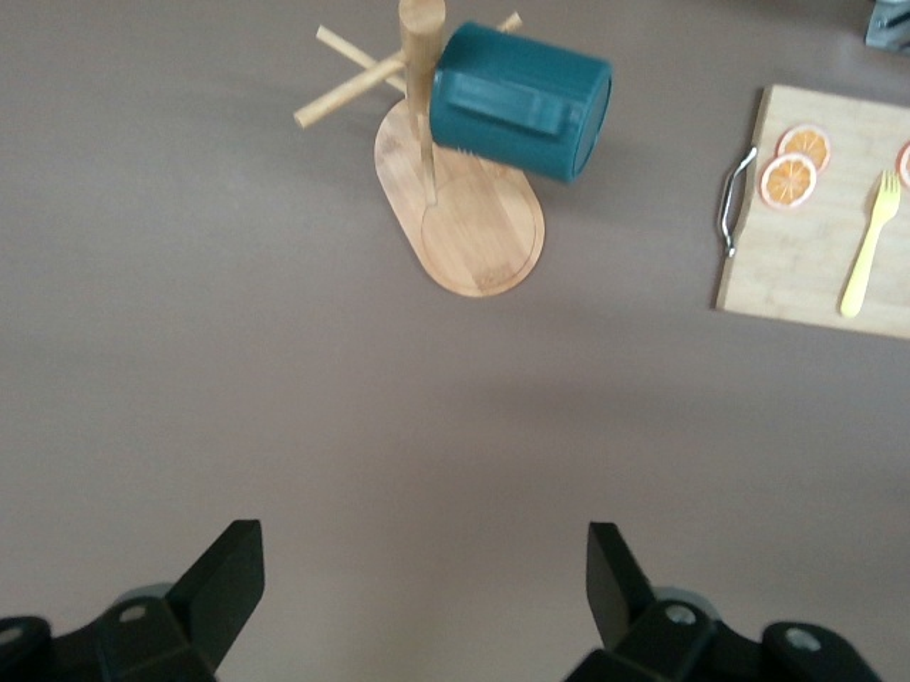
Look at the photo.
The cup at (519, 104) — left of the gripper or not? Nope.
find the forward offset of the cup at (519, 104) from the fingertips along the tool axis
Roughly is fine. Something like 18 centimetres.
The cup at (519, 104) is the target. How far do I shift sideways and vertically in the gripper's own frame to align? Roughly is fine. The gripper should go 5 centimetres right and 19 centimetres up.
